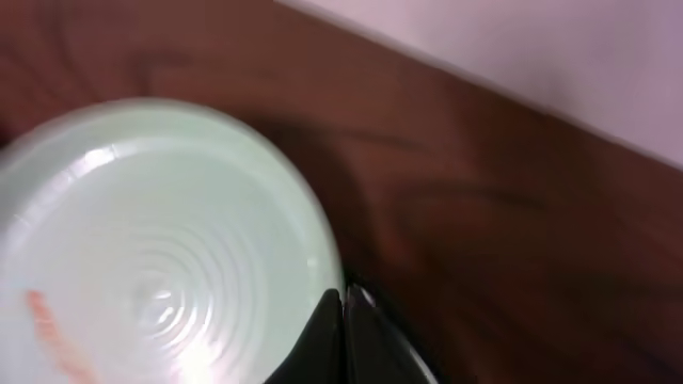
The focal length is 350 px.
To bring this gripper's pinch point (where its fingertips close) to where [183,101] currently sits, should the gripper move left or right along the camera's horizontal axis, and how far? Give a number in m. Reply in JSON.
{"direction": "left", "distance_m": 0.105}

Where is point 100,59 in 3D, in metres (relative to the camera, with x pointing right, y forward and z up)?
(-0.171, 0.247, 0.095)

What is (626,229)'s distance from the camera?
0.202 meters

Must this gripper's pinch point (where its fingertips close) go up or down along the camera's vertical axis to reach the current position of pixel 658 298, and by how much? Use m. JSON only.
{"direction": "down", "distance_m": 0.024}

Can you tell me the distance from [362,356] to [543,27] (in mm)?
211

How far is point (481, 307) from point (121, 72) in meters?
0.280

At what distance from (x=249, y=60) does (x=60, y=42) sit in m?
0.143

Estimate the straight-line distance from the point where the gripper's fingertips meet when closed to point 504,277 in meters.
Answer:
0.135

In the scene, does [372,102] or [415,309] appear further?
[372,102]

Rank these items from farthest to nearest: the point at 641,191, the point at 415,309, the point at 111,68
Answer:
the point at 111,68
the point at 641,191
the point at 415,309

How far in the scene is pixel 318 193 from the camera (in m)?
0.209

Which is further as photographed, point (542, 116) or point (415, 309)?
point (542, 116)

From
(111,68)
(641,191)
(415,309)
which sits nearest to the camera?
(415,309)

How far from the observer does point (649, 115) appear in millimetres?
203

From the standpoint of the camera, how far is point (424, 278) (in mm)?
192

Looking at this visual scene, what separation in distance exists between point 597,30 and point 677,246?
0.435 feet

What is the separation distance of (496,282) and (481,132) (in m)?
0.095

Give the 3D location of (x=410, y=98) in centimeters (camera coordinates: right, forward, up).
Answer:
(4.9, 23.4, 6.2)

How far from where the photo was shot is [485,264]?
0.194 meters

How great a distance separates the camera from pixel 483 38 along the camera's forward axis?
0.217 metres

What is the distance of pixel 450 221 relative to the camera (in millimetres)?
204

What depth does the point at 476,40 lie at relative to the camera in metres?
0.221

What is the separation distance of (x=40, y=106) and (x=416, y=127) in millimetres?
254

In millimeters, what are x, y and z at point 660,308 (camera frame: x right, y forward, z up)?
(174, 186, -64)

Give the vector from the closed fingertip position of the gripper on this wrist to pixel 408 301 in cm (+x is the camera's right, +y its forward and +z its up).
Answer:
(3.8, 9.3, -2.5)

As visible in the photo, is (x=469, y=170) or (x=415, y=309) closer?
(x=415, y=309)

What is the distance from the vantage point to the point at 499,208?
0.676 ft
